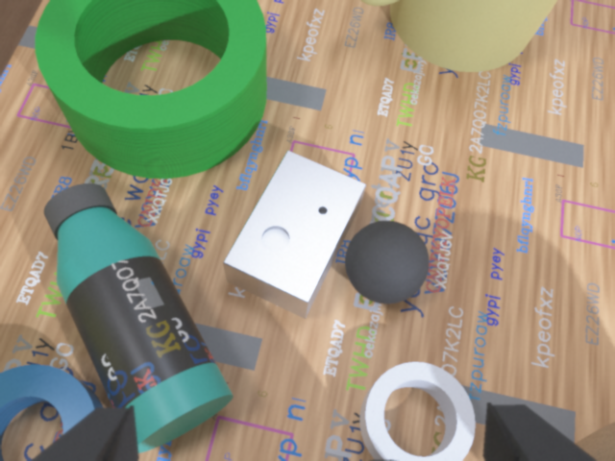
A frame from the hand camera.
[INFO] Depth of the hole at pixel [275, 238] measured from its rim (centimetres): 0.4
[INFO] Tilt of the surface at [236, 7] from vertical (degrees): 90
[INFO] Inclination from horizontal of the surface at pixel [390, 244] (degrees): 6
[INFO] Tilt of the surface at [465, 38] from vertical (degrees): 4
